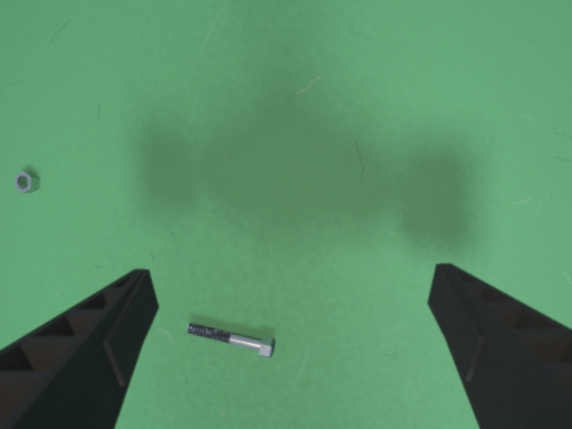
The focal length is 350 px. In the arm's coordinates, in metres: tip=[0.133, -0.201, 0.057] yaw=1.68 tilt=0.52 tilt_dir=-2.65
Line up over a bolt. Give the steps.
Bolt: at (235, 339)
Spot straight below the gripper: (310, 265)
Error right in the picture ~ -0.033 m
Error up in the picture ~ -0.032 m
Picture right, in the arm's axes = (cos(yaw), sin(yaw)) = (cos(1.68), sin(1.68)) = (-0.109, 0.994)
Picture up, in the arm's axes = (-sin(yaw), cos(yaw)) = (-0.994, -0.109)
Move = error right * picture right + error up * picture up = -0.033 * (-0.109, 0.994) + (-0.032) * (-0.994, -0.109) = (0.035, -0.029) m
Target = tip + move = (0.133, -0.201) + (0.035, -0.029) = (0.168, -0.230) m
Length of the move = sqrt(0.035**2 + (-0.029)**2) = 0.045 m
Already lined up (within 0.02 m)? 0.045 >= 0.02, so no
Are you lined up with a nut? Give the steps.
Nut: at (22, 182)
Spot straight below the gripper: (310, 265)
Error right in the picture ~ -0.146 m
Error up in the picture ~ 0.040 m
Picture right, in the arm's axes = (cos(yaw), sin(yaw)) = (cos(1.68), sin(1.68)) = (-0.109, 0.994)
Picture up, in the arm's axes = (-sin(yaw), cos(yaw)) = (-0.994, -0.109)
Move = error right * picture right + error up * picture up = -0.146 * (-0.109, 0.994) + 0.040 * (-0.994, -0.109) = (-0.024, -0.149) m
Target = tip + move = (0.133, -0.201) + (-0.024, -0.149) = (0.109, -0.350) m
Length of the move = sqrt((-0.024)**2 + (-0.149)**2) = 0.151 m
Lined up (within 0.02 m)? 0.151 >= 0.02, so no
